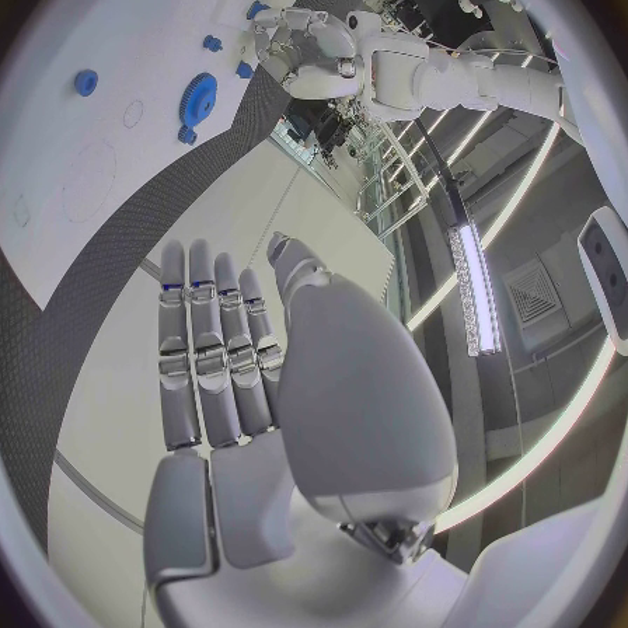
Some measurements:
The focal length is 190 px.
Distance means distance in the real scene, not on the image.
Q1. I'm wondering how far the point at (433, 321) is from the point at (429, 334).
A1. ~0.15 meters

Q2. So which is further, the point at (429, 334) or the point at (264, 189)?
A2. the point at (429, 334)

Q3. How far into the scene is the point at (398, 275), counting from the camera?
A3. ~2.87 meters

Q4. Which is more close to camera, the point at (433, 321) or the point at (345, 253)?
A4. the point at (345, 253)

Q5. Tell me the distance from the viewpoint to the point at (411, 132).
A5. ~3.49 meters

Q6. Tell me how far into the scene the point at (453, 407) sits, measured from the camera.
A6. ~1.85 meters

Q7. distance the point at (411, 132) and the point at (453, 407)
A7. ~4.78 meters

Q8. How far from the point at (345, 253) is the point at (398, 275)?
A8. ~1.87 meters

